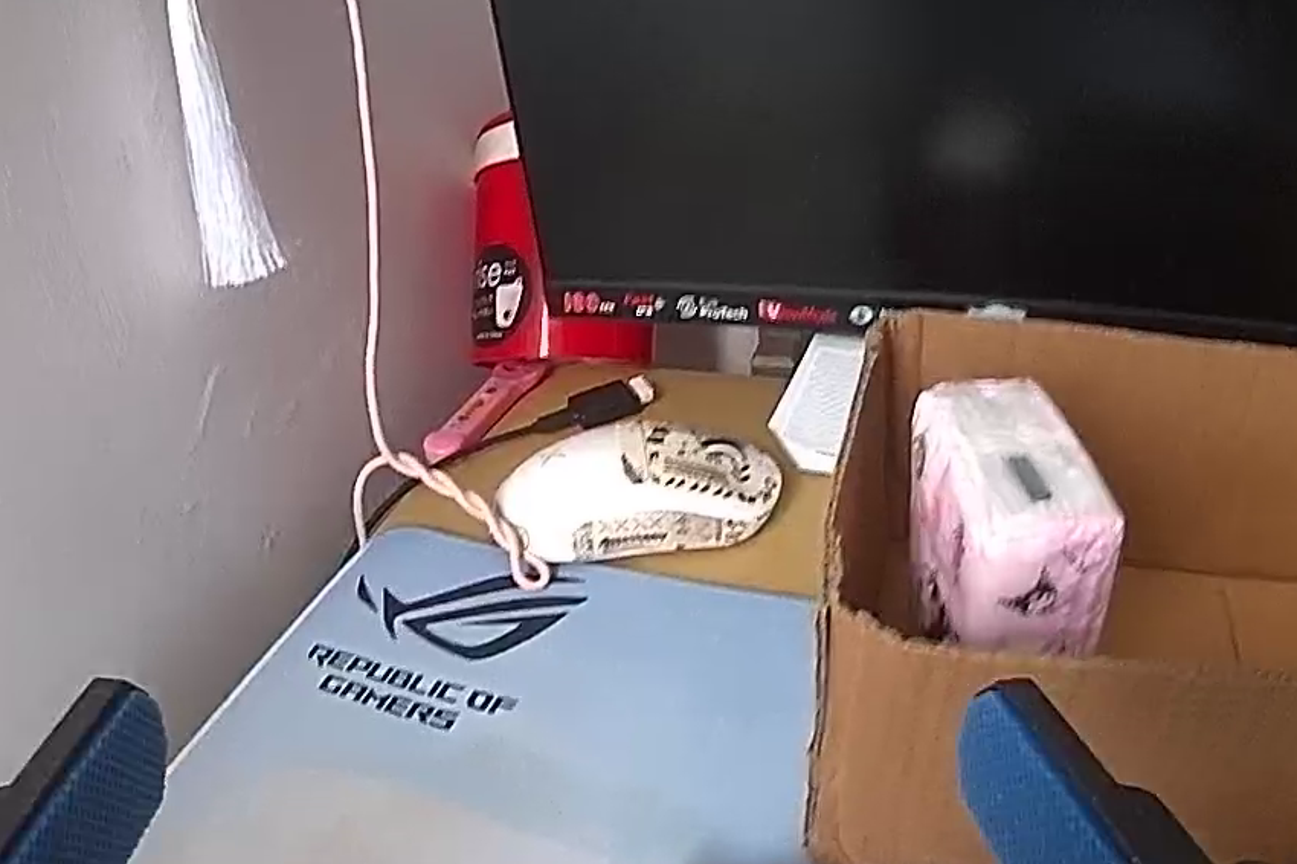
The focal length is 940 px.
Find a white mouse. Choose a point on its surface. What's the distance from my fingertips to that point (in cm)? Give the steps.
Where the fingertips would meet: pixel (562, 658), depth ≈ 13.1 cm
White mouse: pixel (640, 484), depth ≈ 36.7 cm
Forward = object depth - fingertip depth = 36.7 - 13.1 = 23.6 cm
Right of the fingertips ≈ 3.0 cm
Down from the fingertips ≈ -0.7 cm
Total distance = √(forward² + right² + down²) = √(23.6² + 3.0² + (-0.7)²) = 23.8 cm
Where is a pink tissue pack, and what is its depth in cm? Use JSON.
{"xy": [1013, 519], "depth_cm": 19.6}
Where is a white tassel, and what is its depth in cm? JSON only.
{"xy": [241, 251], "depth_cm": 33.4}
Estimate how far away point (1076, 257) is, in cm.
28.7
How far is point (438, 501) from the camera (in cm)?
43.1
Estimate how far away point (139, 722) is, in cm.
9.7
